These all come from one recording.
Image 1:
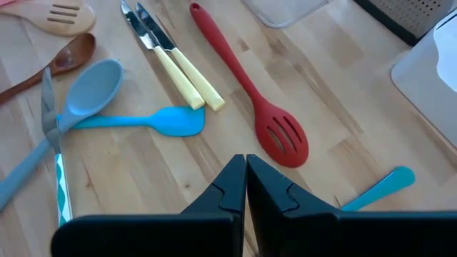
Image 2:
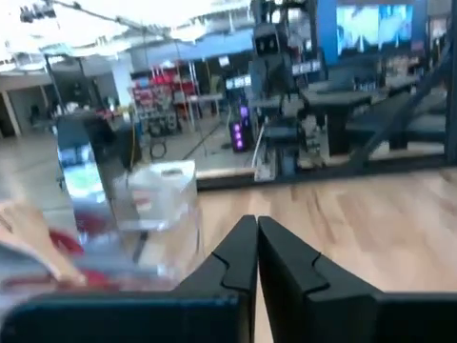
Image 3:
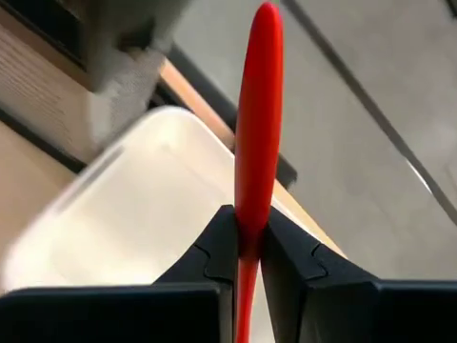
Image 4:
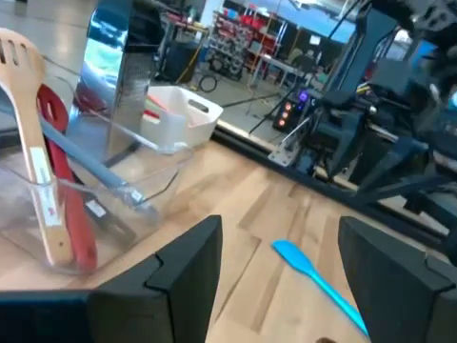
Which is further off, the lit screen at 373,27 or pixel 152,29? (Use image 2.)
Pixel 152,29
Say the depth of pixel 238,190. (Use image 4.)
56.0 centimetres
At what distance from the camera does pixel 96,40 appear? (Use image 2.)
423.9 centimetres
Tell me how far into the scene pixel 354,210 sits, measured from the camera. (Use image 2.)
55.6 centimetres
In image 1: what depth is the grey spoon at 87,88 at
29.1 centimetres
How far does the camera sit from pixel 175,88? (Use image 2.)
443.2 centimetres
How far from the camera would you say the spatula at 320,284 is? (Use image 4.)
39.6 centimetres
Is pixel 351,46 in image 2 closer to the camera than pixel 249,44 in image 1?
No
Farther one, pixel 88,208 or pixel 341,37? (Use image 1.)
Pixel 341,37
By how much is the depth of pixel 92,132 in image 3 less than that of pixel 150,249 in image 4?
20.3 centimetres
